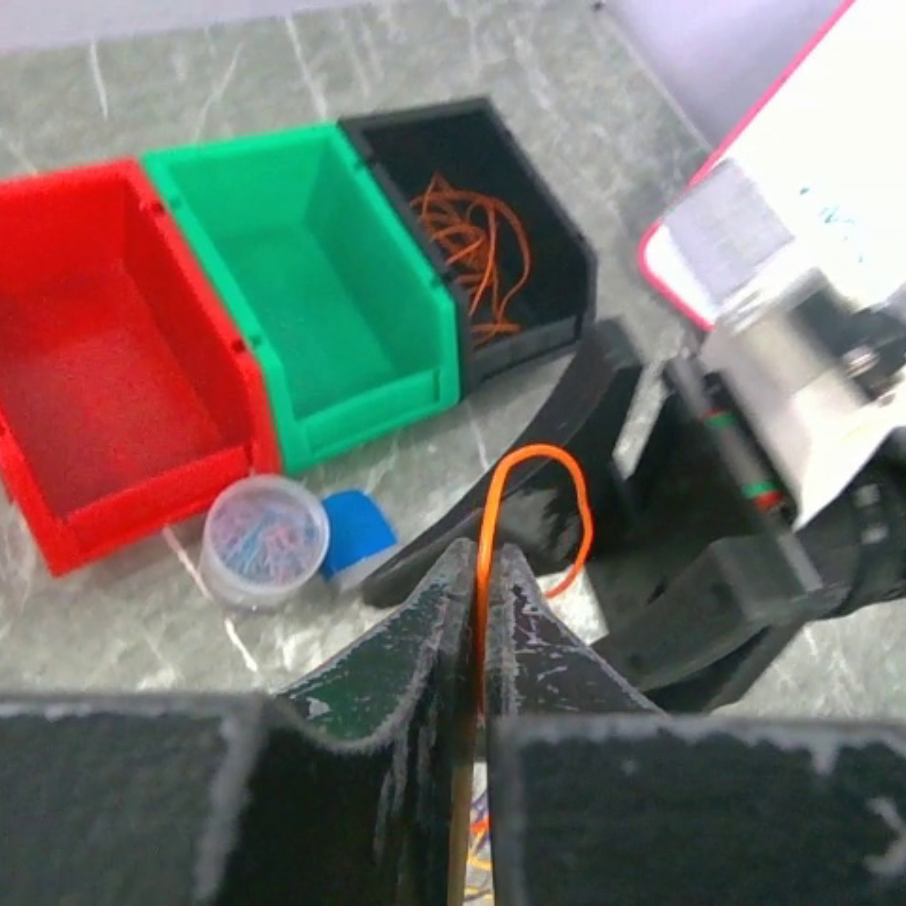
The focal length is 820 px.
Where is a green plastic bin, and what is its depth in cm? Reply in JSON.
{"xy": [325, 282], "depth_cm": 53.5}
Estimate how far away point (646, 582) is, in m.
0.246
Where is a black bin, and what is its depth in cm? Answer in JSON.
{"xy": [448, 140], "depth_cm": 56.0}
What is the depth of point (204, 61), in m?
0.574
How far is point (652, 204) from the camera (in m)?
0.713
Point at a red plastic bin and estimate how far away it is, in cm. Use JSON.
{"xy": [80, 331], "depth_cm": 45.6}
